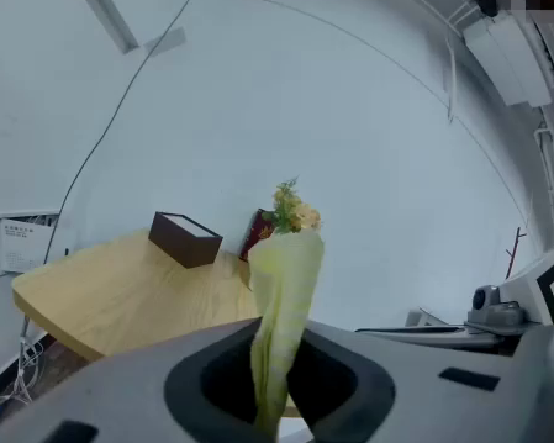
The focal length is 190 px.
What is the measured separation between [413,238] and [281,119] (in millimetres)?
960

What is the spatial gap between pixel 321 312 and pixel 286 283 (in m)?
0.920

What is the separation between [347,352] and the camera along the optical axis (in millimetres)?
63

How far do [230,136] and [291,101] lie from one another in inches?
12.84

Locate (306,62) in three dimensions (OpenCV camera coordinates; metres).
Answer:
(0.152, -0.795, 0.765)

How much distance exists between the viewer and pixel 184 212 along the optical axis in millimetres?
725

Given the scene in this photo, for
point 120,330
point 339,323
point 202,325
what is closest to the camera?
point 120,330

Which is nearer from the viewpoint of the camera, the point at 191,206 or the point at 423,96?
the point at 191,206

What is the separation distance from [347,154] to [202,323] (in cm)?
87.1

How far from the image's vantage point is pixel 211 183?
73.7 centimetres

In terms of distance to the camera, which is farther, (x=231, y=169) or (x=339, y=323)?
(x=339, y=323)

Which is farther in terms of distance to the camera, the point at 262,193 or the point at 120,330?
the point at 262,193

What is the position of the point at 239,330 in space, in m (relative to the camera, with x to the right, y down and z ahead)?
(-0.018, 0.053, 0.082)

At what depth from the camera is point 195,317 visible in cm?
31.4

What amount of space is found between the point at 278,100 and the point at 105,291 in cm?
90.0

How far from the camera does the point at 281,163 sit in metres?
0.781

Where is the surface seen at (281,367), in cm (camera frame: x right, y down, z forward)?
(0.3, 6.7, 7.2)

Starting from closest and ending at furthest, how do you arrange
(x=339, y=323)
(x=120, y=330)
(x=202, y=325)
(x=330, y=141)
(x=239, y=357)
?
(x=239, y=357) → (x=120, y=330) → (x=202, y=325) → (x=330, y=141) → (x=339, y=323)

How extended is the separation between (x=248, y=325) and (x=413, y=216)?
116.0cm

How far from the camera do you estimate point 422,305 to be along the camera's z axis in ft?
3.271

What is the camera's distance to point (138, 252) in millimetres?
436

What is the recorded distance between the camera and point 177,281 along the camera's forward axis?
1.307 ft

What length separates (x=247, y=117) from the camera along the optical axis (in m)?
0.741
